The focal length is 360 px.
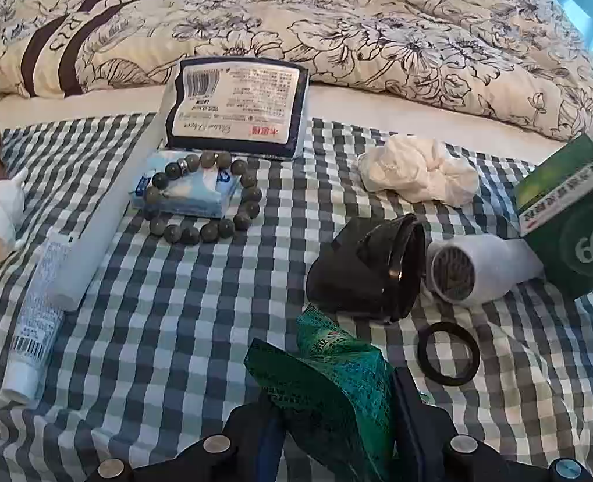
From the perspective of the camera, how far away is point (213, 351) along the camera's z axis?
6.63 inches

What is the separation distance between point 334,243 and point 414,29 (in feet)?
1.35

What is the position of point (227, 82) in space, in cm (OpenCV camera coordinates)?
(-5.9, -13.1, 27.3)

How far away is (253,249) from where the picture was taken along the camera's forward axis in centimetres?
22.1

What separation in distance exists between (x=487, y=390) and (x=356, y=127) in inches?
10.12

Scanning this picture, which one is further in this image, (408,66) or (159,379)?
(408,66)

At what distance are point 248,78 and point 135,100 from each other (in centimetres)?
19.1

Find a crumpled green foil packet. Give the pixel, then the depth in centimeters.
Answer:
(334, 400), 8.3 centimeters

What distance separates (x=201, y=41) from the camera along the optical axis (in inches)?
15.10

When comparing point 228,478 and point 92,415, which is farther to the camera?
point 92,415

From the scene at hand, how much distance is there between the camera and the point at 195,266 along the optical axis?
0.21m

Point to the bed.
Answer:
[165, 329]

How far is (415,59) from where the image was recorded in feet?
1.27

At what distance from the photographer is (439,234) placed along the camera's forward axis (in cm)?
24.6

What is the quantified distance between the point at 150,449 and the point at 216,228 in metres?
0.14

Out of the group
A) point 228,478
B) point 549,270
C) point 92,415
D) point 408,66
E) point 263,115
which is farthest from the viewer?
point 408,66

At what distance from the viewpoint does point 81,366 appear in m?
0.15

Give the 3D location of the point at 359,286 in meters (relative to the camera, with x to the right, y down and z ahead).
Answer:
(0.031, 0.023, 0.175)

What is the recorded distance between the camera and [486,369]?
17.1cm
